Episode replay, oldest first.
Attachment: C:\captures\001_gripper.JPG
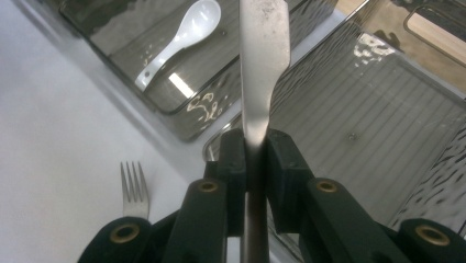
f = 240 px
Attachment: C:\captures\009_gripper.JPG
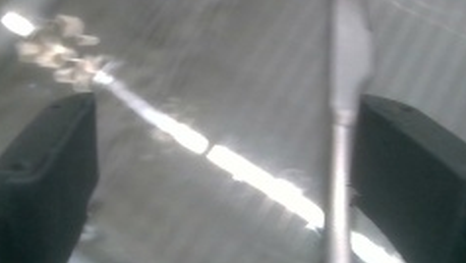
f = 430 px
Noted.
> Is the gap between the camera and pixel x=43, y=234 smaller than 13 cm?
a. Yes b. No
a. Yes
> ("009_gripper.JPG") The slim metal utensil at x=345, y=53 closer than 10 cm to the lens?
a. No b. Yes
a. No
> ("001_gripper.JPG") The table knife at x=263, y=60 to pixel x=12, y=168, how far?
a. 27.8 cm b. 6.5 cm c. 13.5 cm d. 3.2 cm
a. 27.8 cm
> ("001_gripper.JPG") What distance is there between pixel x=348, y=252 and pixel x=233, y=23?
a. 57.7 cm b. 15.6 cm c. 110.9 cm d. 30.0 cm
d. 30.0 cm
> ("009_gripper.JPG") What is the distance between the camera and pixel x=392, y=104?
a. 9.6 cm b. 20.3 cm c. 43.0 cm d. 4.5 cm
a. 9.6 cm
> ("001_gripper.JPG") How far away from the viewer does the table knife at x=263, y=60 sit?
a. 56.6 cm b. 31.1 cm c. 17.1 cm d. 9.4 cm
d. 9.4 cm
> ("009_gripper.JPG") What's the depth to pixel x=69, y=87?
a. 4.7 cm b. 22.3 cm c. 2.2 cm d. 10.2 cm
b. 22.3 cm
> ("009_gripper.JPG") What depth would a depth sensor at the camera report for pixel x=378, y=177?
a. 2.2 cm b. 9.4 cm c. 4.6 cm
b. 9.4 cm
